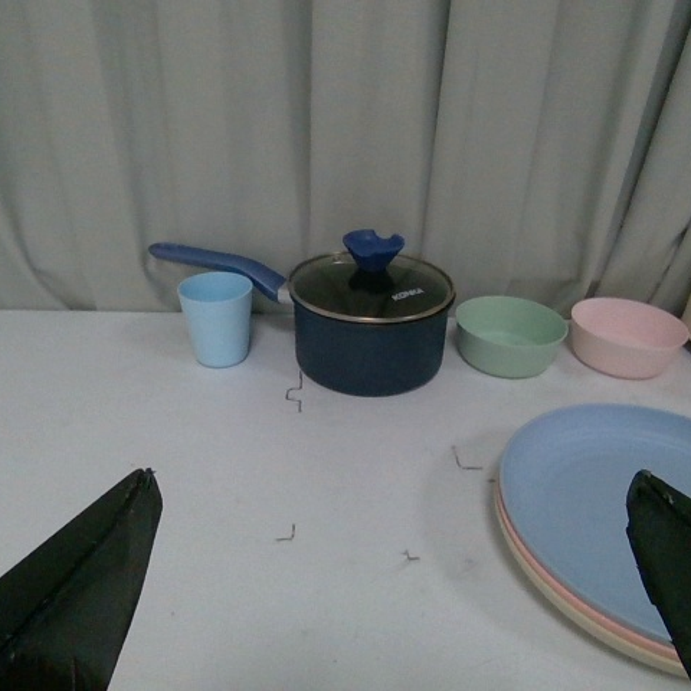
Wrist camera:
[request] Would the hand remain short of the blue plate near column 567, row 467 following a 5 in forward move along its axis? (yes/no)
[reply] Yes.
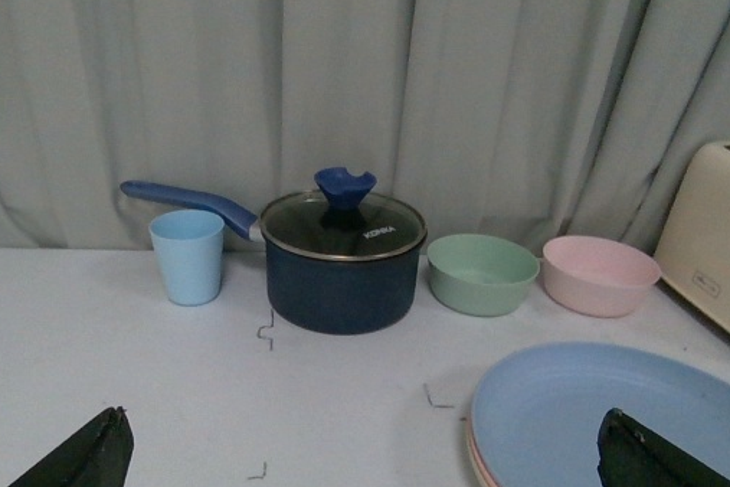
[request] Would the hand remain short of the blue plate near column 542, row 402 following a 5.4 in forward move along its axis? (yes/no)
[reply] Yes.
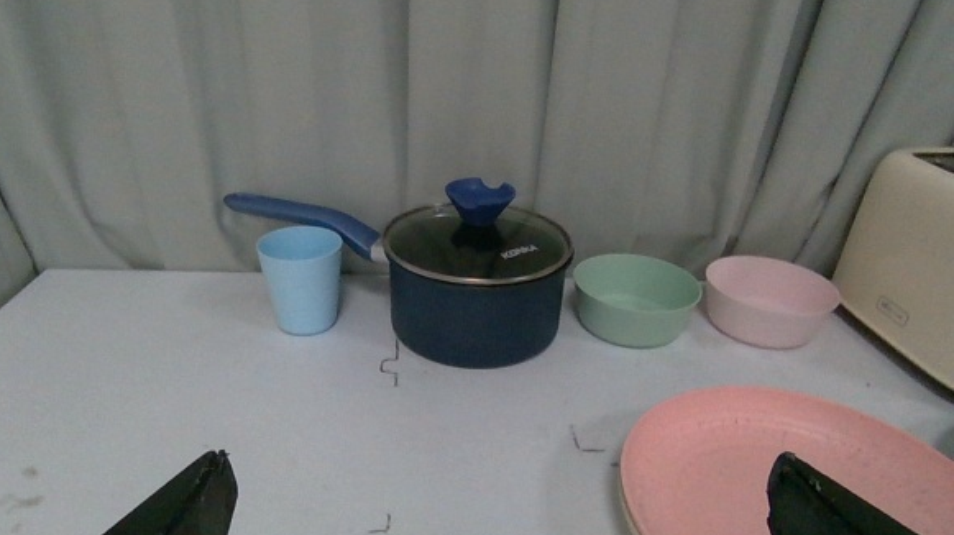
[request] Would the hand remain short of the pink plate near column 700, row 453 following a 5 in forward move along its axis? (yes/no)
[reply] Yes.
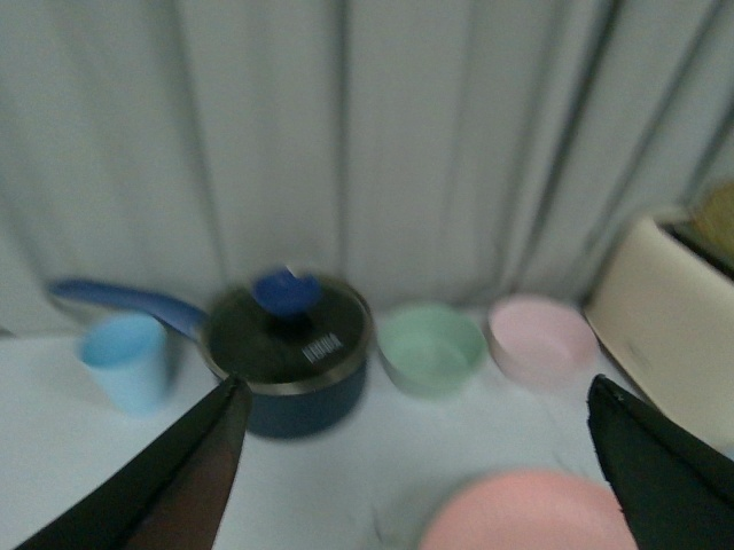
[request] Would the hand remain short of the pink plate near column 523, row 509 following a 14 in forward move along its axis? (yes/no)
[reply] No.
